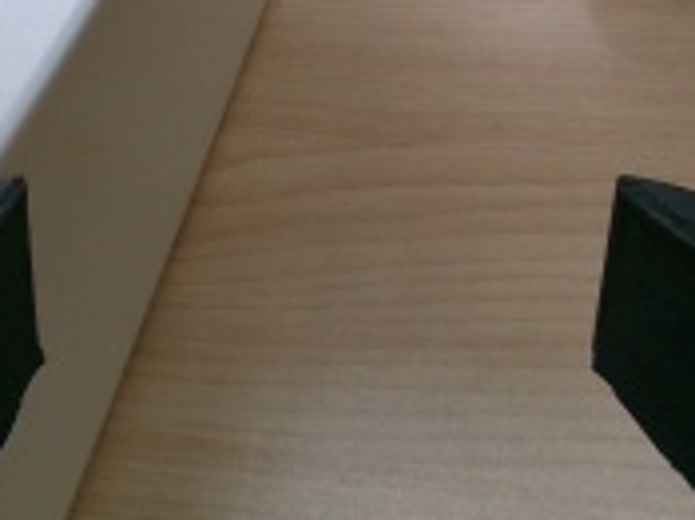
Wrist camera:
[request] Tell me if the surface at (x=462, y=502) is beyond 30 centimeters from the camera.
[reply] no
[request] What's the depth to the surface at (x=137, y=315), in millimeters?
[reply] 191 millimeters
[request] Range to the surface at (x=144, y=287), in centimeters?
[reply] 19 centimeters
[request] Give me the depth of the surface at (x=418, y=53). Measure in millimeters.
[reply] 247 millimeters
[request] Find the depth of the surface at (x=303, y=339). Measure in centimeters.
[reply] 19 centimeters
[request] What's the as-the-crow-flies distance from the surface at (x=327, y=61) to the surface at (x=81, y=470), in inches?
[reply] 5 inches
